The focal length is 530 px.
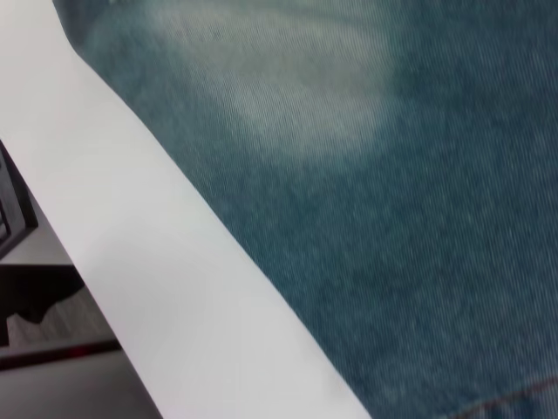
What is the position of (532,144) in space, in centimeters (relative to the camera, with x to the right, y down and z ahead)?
(8.5, -2.3, 18.2)

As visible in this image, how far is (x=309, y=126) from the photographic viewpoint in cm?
22.4

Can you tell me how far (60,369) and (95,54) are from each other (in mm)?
393

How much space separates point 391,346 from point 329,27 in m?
0.132

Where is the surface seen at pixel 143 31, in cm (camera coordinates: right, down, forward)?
(-7.2, -9.1, 26.9)

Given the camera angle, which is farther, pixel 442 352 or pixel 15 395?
pixel 15 395

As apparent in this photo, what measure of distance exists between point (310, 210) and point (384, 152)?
0.128 feet

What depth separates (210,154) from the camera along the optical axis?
0.810 ft

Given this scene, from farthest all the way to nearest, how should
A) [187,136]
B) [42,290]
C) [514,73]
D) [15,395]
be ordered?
[42,290] → [15,395] → [187,136] → [514,73]

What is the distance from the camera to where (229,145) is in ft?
0.795

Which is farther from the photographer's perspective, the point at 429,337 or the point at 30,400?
the point at 30,400

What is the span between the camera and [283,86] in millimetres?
231

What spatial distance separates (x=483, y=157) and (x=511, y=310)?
0.177 ft

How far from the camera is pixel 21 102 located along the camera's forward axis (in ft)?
1.081

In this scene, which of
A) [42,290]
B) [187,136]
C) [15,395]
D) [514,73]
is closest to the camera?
[514,73]

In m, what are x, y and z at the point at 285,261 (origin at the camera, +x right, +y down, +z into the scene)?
(0.000, 0.022, 0.225)

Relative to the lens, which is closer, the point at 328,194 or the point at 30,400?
the point at 328,194

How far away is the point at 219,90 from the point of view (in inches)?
9.71

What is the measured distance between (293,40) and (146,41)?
8.4 cm

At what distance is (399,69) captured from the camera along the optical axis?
206mm

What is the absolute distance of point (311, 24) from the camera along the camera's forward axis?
0.226m

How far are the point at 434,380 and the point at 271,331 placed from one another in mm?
71

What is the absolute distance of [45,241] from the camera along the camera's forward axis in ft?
2.237
